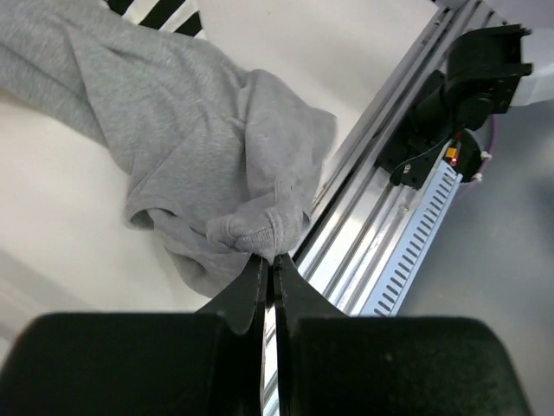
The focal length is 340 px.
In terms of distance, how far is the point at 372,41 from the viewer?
19.78 inches

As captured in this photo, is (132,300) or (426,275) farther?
(426,275)

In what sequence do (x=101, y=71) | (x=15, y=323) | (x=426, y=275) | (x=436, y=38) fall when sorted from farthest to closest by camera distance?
(x=436, y=38) → (x=426, y=275) → (x=101, y=71) → (x=15, y=323)

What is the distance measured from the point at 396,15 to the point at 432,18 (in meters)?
0.072

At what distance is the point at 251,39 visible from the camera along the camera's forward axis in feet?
1.458

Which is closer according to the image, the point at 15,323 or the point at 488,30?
the point at 15,323

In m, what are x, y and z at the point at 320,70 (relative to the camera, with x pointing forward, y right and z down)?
(0.461, 0.058, -0.193)

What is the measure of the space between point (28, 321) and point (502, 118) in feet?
2.215

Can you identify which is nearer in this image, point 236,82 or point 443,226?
point 236,82

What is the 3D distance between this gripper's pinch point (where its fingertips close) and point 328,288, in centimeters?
24.8

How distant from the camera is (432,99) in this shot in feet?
1.372

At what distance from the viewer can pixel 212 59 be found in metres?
0.388

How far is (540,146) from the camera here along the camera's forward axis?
540 millimetres

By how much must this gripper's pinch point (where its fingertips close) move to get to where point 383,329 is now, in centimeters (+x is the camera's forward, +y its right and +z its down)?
(-11.6, 1.2, -0.8)

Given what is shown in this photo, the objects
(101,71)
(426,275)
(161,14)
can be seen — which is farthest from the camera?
(426,275)

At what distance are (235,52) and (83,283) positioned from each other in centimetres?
32.3

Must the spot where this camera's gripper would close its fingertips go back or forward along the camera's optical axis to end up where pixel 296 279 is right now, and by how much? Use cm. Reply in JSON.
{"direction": "back", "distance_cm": 4.6}

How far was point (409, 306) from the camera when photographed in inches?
15.85

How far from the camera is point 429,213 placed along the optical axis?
444mm

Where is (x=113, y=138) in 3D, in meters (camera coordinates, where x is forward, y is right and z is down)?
(0.345, -0.169, -0.075)

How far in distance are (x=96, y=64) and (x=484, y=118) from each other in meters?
0.415

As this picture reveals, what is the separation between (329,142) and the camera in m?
0.404

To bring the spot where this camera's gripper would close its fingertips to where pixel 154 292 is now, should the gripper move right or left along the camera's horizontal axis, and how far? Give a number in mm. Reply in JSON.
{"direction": "left", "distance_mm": 121}

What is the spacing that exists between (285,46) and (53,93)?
0.285m

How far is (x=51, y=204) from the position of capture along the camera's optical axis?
0.330 meters

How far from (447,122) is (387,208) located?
12.6cm

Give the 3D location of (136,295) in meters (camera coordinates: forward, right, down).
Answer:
(0.328, -0.139, 0.083)
